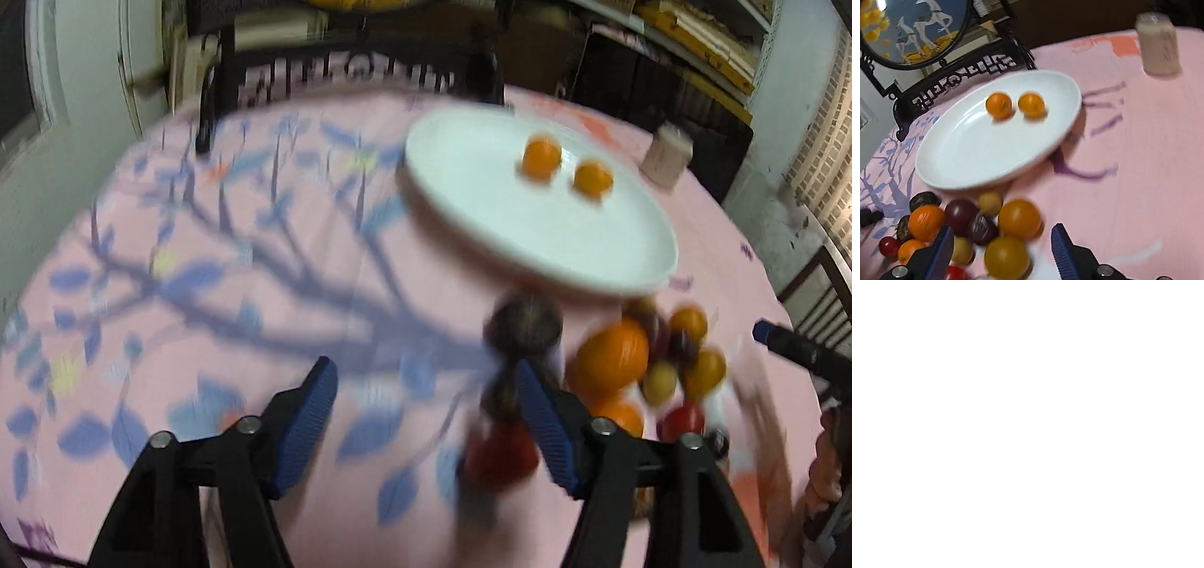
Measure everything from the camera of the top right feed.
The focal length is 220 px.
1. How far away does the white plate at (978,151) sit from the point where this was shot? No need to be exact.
Roughly 0.30 metres from the viewpoint.
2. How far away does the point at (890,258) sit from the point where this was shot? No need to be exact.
Roughly 0.20 metres from the viewpoint.
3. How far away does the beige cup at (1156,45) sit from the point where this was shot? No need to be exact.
Roughly 0.26 metres from the viewpoint.
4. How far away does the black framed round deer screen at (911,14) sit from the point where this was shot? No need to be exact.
Roughly 0.39 metres from the viewpoint.
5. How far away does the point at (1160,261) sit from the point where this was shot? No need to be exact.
Roughly 0.12 metres from the viewpoint.
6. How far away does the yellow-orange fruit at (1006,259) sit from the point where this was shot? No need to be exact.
Roughly 0.14 metres from the viewpoint.
